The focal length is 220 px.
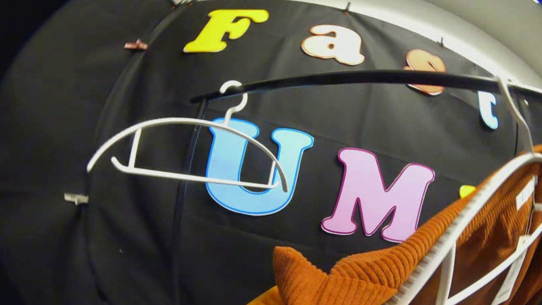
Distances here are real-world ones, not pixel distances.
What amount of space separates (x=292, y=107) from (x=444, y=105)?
59.1 cm

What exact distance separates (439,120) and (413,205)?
1.223 feet

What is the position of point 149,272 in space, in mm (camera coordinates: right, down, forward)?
(-507, 499, 632)

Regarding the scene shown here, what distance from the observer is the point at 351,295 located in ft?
0.281

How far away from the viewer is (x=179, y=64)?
0.715 meters

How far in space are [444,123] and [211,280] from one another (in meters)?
1.046

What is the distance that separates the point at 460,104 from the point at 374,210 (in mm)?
629

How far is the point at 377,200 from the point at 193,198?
57.1cm

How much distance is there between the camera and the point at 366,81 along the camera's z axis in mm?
203

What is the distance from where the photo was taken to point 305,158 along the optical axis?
627mm

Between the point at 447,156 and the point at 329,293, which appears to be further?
the point at 447,156

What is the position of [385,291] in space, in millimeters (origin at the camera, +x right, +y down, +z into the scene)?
(62, 86, 84)

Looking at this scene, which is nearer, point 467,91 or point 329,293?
point 329,293

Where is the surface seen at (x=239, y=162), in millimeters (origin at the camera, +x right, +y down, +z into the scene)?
(-92, 31, 626)

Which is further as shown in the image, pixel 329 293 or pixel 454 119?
pixel 454 119

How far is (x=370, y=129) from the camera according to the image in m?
0.629

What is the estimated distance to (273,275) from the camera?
56.8cm

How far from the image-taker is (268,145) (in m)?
0.638

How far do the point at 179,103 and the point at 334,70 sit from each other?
532 mm

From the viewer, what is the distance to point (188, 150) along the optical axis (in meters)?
0.421

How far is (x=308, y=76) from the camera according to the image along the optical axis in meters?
0.246
